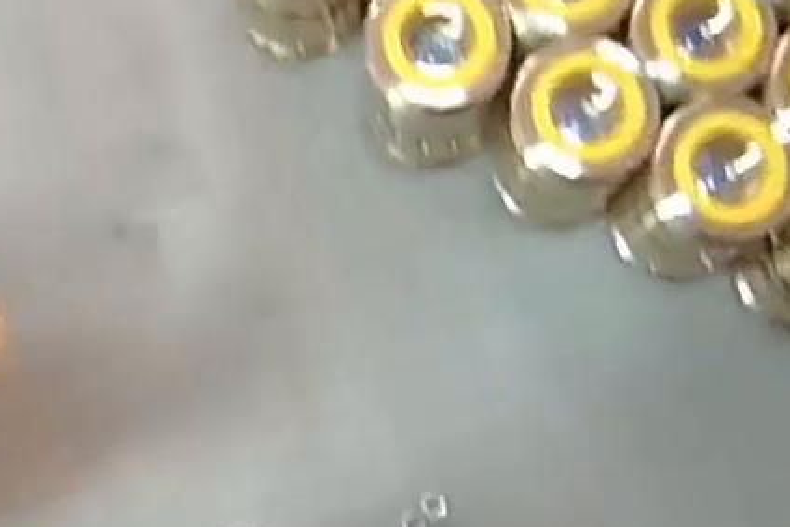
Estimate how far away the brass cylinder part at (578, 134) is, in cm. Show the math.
Edge pixels: (576, 43), (576, 228)
Actual span ≈ 5.6 cm
Span in the image = 228 - 43 = 185 px
Focal length ≈ 1150 px
Distance = focal length · actual span / span in the image = 1150 · 5.6 / 185 = 34.8 cm
